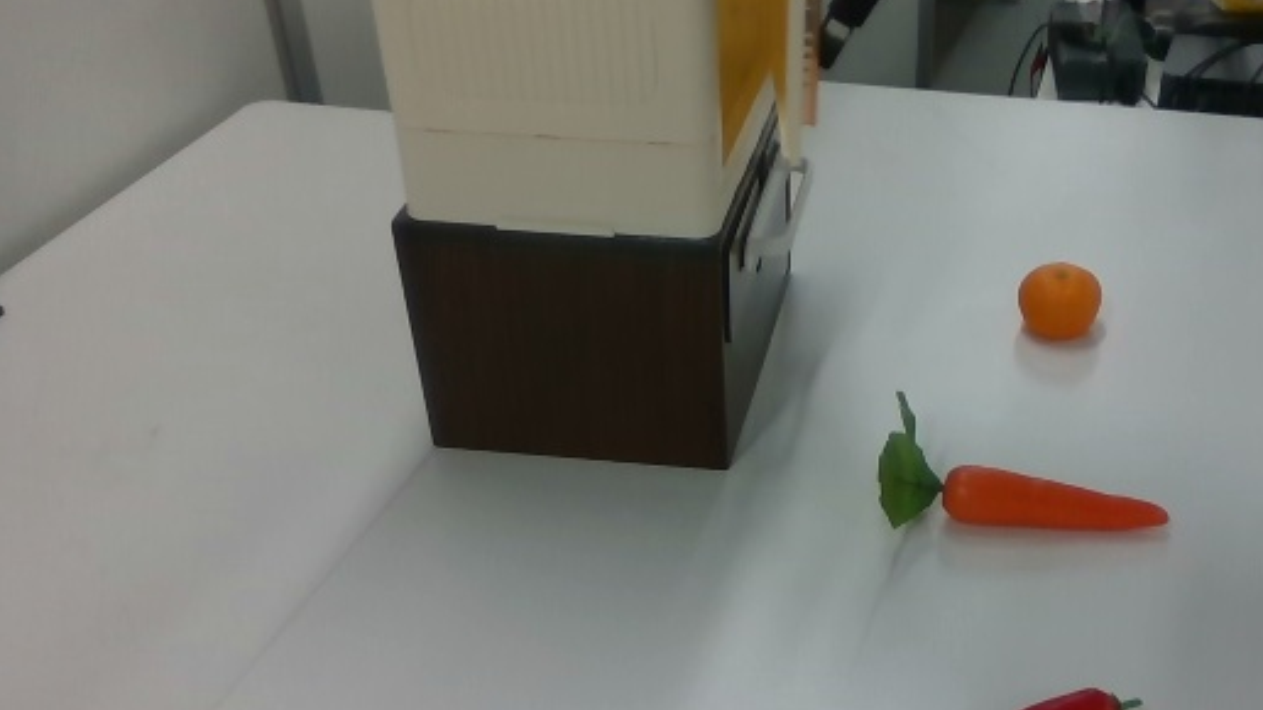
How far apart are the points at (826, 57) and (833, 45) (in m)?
0.01
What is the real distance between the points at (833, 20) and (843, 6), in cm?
2.4
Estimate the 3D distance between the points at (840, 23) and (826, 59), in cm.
2.9
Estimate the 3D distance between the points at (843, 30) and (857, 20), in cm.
2.6
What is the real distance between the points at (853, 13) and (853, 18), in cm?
0.3
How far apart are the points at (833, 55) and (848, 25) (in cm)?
2.4
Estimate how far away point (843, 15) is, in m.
1.05
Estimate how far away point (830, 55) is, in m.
1.08
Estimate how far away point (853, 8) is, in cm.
104.5
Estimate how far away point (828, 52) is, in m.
1.08
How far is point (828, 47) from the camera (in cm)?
108.0
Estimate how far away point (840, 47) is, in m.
1.08
